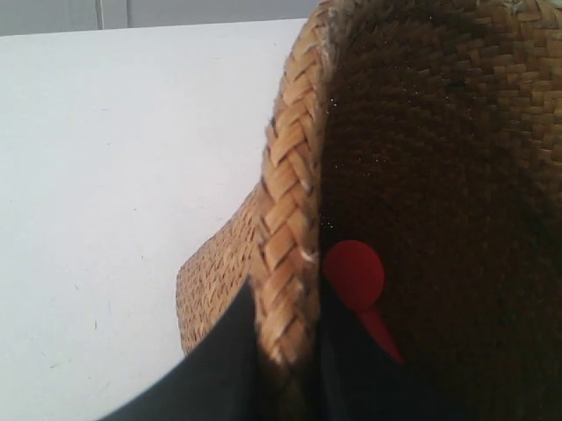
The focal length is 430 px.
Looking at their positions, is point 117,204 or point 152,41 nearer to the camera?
point 117,204

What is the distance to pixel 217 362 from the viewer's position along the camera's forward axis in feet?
0.25

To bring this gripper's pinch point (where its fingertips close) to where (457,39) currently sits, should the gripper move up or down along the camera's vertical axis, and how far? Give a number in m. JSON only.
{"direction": "up", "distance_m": 0.091}

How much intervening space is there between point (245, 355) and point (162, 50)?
0.58 m

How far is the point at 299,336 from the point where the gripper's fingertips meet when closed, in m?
0.05

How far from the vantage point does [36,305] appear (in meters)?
0.35

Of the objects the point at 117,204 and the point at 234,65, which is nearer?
the point at 117,204

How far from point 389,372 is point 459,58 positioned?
0.474ft

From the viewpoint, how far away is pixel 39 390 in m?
0.31

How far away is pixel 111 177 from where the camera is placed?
1.441 ft

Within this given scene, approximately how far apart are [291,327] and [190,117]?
475 mm

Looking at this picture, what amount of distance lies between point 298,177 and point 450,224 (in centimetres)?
15.4

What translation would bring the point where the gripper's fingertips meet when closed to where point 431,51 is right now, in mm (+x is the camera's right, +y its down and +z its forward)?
(59, -87, 53)

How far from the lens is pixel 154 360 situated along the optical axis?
1.120ft

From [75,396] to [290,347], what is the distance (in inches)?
12.08

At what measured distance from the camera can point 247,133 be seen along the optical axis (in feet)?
1.73

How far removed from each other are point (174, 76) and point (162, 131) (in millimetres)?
103

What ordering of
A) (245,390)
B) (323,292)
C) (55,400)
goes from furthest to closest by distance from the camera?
(55,400)
(323,292)
(245,390)

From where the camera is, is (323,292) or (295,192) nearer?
(295,192)

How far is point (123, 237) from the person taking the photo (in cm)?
40.1

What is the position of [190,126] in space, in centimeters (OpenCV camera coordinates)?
(-10.5, -7.6, 51.3)

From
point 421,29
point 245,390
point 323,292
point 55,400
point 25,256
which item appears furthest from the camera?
point 25,256

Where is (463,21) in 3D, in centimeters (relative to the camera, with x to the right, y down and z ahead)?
(6.9, -6.4, 16.3)

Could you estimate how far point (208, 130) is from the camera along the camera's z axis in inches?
20.33

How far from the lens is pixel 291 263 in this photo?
0.248 feet

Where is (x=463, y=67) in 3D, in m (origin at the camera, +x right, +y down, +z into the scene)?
(0.075, -0.051, 0.179)

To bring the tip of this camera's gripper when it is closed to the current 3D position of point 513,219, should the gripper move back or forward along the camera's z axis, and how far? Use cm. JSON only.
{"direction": "forward", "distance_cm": 7.3}
